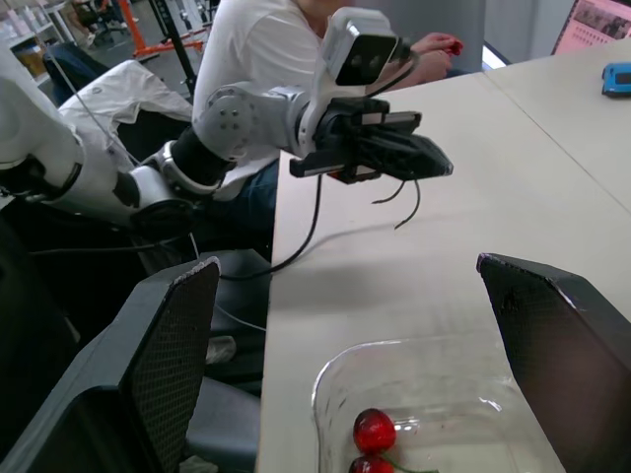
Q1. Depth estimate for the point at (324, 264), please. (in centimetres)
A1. About 44.5 centimetres from the camera.

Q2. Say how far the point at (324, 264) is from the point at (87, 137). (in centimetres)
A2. Straight line: 26.7 centimetres.

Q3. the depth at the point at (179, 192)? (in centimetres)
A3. Around 40.4 centimetres.

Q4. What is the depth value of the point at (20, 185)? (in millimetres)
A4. Maybe 298 millimetres.

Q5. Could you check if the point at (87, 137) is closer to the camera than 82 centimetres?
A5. Yes

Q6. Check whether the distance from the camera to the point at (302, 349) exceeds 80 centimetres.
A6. No

